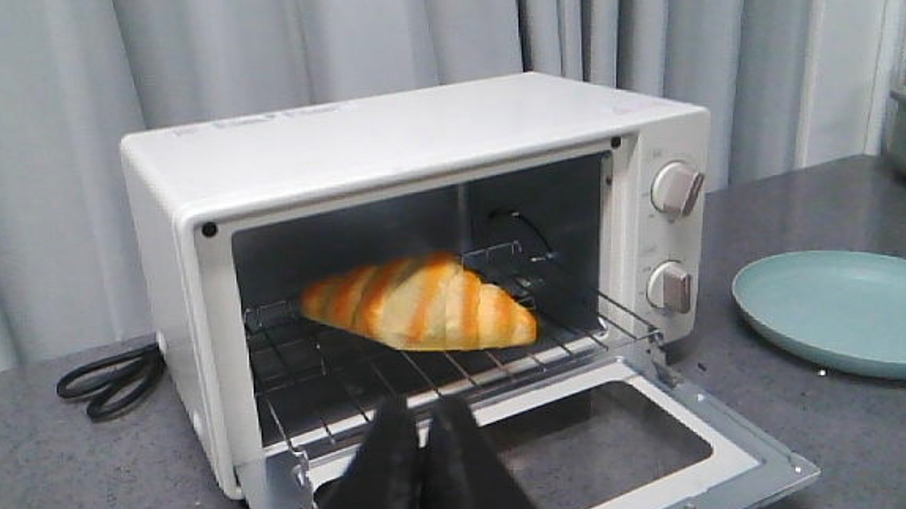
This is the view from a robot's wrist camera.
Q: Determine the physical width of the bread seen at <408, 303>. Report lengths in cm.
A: I'd say 6 cm.
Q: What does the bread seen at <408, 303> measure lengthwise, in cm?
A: I'd say 14 cm.
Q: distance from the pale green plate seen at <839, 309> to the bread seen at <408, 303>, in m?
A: I'd say 0.40 m.
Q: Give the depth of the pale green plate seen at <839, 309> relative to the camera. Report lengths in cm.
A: Roughly 65 cm.
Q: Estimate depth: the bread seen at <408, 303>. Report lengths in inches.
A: About 19 in.
